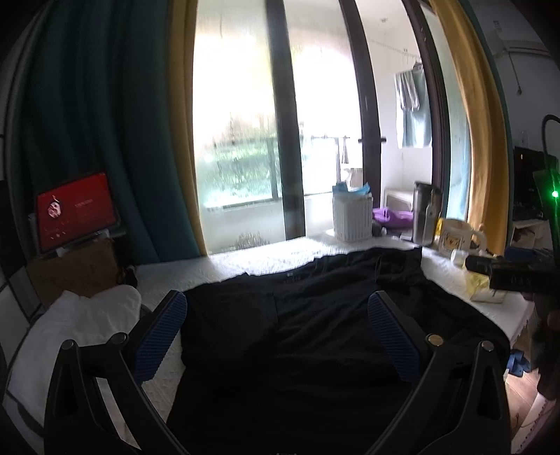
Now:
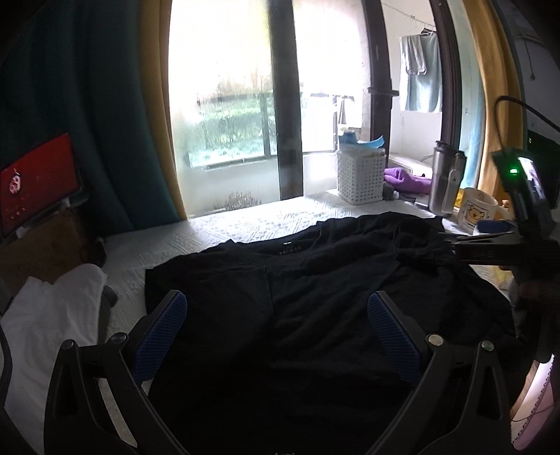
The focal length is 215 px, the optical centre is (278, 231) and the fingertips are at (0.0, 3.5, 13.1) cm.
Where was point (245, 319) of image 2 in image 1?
[256, 327]
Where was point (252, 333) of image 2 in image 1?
[261, 335]
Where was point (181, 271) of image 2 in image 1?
[205, 295]
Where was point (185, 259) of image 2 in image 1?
[208, 286]
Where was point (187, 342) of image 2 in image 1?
[201, 348]
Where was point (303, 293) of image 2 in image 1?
[301, 309]
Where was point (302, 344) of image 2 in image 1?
[298, 343]
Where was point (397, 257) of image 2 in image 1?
[376, 281]
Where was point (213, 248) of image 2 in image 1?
[231, 279]
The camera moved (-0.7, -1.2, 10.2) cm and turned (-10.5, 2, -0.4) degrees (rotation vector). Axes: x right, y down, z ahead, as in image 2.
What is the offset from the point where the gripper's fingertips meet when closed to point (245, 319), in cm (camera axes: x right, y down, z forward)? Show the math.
In image 1: (256, 327)
Lens distortion: too large to triangulate
Depth by eye ~ 23.0 cm
Right of the camera ~ -3.8 cm
Down from the camera ~ 10.1 cm
From the fingertips = (right, down, depth) - fingertips = (-3.8, 10.1, 23.0) - (0.0, 3.5, 13.1) = (-3.8, 6.6, 9.9) cm
Is that point where the fingertips would close? no
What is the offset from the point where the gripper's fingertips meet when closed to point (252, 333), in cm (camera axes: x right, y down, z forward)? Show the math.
In image 1: (261, 335)
Lens distortion: small
Corrected for the turn = (261, 335) rotated by (10.5, -2, 0.4) degrees = (254, 290)
Disparity in y = 290 - 333 = -43 px
Pixels from centre = 290 - 231 = 59 px
Depth = (focal length * move down - pixels from centre * move ahead) / disparity = (215 * (-1.2) - 59 * 10.2) / (-43) = (-258 - 601.8) / (-43) = -859.8 / (-43) = 20.0 cm
Right of the camera ~ -2.7 cm
Down from the camera ~ 10.4 cm
From the fingertips = (right, down, depth) - fingertips = (-2.7, 10.4, 20.0) - (0.0, 3.5, 13.1) = (-2.7, 6.9, 6.9) cm
Is that point where the fingertips would close? no
